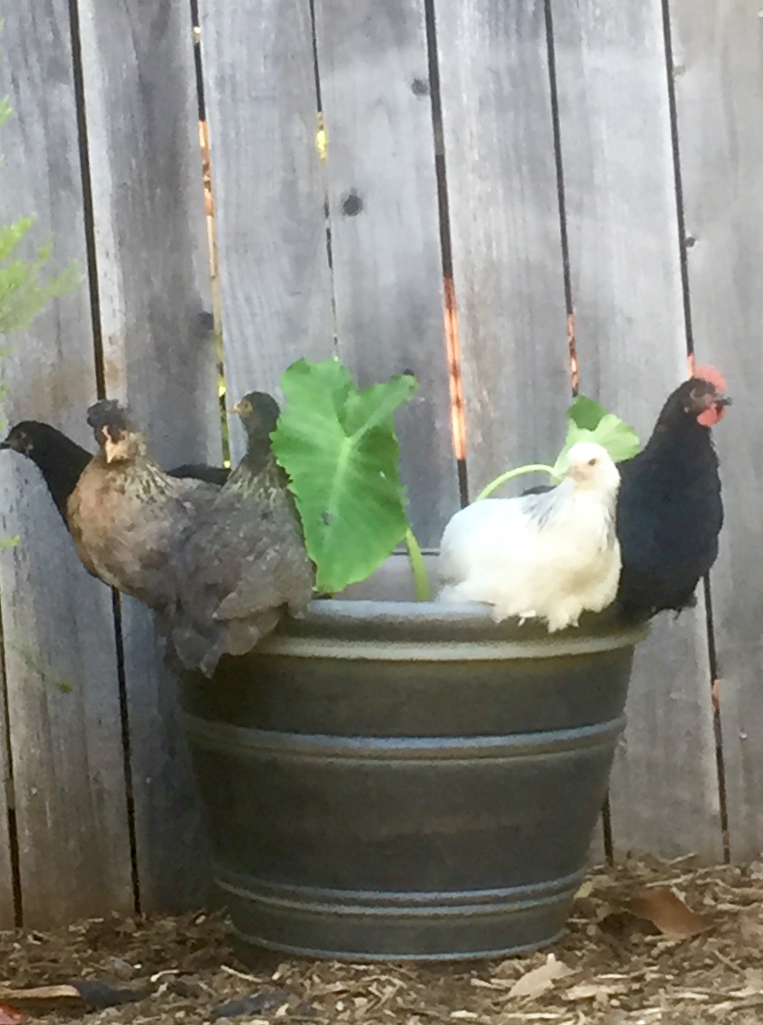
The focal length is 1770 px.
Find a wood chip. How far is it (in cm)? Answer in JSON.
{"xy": [540, 979], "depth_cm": 193.9}
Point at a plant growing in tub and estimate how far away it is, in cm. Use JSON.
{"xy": [366, 468], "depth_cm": 194.0}
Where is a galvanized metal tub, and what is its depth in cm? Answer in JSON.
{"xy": [408, 777], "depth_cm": 190.2}
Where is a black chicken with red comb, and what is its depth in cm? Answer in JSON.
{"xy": [673, 502], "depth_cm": 203.1}
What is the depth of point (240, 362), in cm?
231.2
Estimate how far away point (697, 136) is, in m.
2.384
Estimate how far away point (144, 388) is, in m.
2.293
